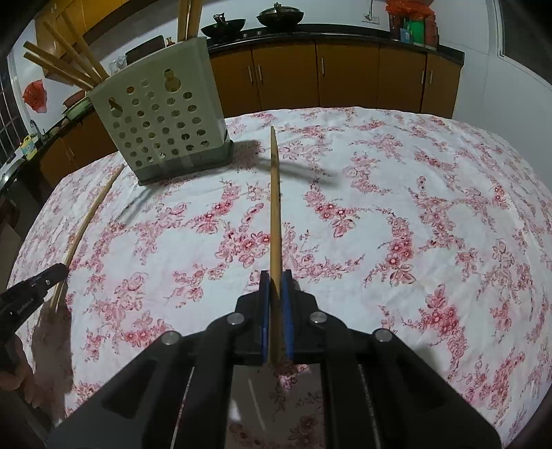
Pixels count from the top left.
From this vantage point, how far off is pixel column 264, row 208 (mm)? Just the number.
176
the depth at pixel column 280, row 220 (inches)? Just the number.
6.5
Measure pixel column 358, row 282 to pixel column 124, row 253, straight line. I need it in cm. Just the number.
20.1
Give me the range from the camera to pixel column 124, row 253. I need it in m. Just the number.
0.164
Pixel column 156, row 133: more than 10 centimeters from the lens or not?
Yes.
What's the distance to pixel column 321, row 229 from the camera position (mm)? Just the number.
156
